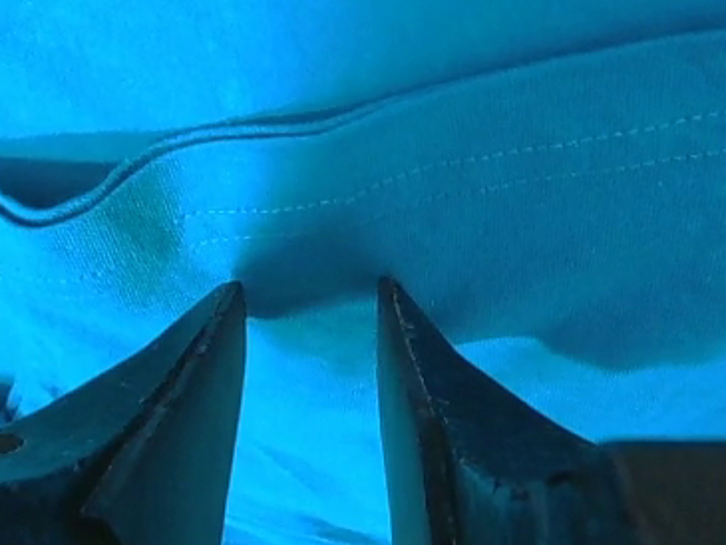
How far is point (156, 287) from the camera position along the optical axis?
0.494 feet

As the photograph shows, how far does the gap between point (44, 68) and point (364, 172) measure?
5.6 centimetres

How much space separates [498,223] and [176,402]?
0.211 feet

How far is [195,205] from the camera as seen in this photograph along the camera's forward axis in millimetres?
138

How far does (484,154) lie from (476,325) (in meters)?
0.04

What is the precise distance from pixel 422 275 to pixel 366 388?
3.6 cm

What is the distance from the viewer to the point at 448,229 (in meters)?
0.14

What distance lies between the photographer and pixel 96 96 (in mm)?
127

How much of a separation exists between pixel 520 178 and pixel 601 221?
0.02 metres

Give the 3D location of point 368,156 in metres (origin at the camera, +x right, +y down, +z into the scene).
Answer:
(0.001, -0.019, 0.128)

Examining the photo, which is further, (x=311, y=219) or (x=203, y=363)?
(x=311, y=219)

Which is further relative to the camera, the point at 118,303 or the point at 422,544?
the point at 118,303

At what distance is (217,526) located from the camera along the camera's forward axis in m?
0.13

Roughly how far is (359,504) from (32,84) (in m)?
0.12

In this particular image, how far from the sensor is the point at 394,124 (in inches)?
4.83

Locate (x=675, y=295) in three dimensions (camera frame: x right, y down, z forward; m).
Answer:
(0.054, 0.004, 0.137)

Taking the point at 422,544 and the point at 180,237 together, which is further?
the point at 180,237

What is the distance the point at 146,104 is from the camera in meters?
0.13

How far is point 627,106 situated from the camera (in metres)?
0.12

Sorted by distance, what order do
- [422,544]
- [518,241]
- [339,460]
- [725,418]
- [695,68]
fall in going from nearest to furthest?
[422,544] < [695,68] < [518,241] < [725,418] < [339,460]

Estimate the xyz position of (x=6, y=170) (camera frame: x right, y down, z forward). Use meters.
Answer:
(-0.065, -0.019, 0.140)

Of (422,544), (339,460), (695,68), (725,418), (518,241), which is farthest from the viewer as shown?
(339,460)

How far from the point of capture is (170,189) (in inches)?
5.35
